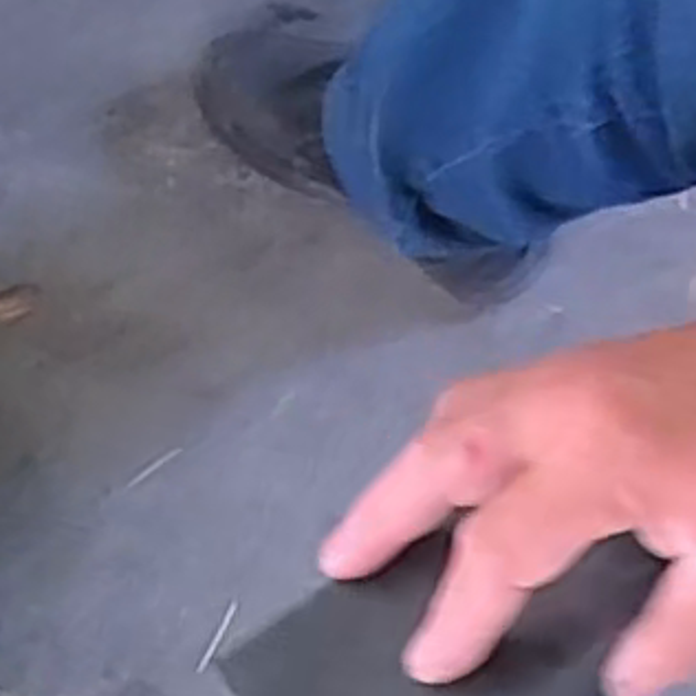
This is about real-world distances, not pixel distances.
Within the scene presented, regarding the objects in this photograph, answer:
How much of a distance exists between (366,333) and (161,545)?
18.6 cm

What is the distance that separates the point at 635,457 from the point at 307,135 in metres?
0.55

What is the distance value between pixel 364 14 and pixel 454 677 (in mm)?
668

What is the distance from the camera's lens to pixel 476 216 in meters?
0.72

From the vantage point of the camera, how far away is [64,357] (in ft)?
2.83

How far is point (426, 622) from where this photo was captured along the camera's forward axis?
0.35m

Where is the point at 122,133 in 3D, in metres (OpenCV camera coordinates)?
(-0.157, -0.150, 0.923)

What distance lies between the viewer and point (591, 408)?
0.32 metres

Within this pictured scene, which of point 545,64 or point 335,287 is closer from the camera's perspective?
point 545,64

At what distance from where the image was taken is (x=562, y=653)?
0.35m

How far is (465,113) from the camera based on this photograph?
648 mm

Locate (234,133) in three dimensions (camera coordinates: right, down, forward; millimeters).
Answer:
(-74, -143, 869)

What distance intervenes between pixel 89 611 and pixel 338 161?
1.051 ft

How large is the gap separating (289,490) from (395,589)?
16.66 inches

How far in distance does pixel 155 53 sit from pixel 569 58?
1.505 feet

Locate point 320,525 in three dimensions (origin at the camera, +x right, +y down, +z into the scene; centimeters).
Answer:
(-1.6, 11.1, 79.0)

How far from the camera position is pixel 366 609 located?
14.70 inches

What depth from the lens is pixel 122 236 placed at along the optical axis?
2.926 feet

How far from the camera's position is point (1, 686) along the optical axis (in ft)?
2.62
